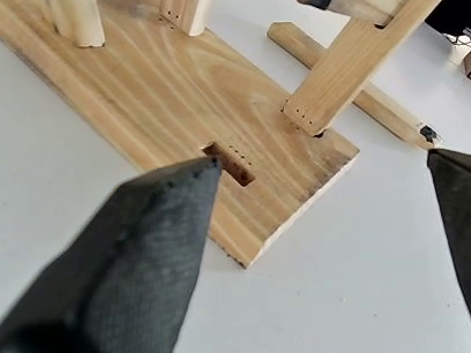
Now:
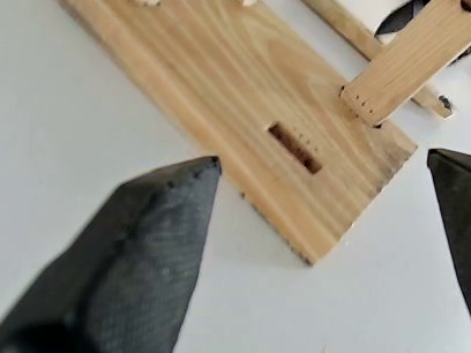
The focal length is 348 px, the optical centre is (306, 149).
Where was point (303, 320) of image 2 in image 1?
out of view
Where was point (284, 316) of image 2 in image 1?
out of view
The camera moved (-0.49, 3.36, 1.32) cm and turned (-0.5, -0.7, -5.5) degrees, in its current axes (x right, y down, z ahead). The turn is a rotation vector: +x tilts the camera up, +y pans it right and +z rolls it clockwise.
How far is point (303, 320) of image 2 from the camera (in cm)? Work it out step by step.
Match in image 1: out of view, so can't triangulate
Depth by eye ≈ 13.7 cm
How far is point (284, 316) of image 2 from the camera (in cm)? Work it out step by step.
Match in image 1: out of view, so can't triangulate
Depth by eye ≈ 13.4 cm
